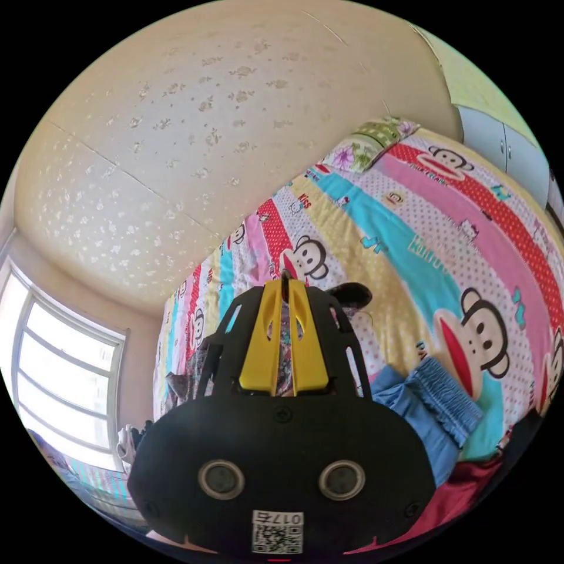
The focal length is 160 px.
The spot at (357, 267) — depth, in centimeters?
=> 40.1 centimeters
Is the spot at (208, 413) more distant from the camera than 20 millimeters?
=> yes
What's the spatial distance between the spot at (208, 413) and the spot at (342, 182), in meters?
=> 0.752 meters
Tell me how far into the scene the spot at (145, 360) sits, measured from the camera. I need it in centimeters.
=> 123.5 centimeters
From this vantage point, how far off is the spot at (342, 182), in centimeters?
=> 56.4 centimeters
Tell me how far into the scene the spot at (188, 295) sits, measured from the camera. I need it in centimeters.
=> 106.5 centimeters
